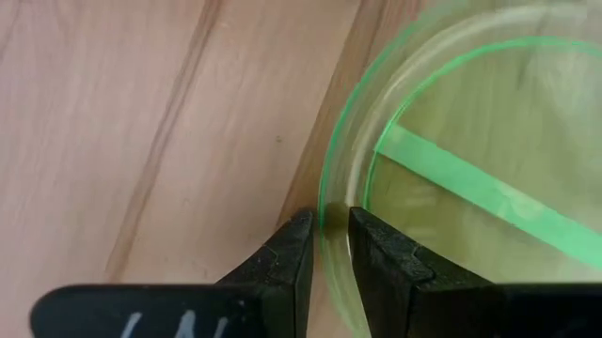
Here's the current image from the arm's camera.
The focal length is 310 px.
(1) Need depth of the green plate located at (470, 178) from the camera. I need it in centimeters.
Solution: 12.3 cm
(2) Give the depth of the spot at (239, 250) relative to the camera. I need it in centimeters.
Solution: 10.5 cm
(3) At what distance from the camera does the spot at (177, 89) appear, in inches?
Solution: 3.8 in
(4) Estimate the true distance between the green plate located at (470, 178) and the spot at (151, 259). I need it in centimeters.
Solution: 12.3 cm
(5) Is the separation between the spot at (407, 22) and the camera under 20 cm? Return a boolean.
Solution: true
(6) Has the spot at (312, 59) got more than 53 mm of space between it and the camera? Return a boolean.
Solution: true
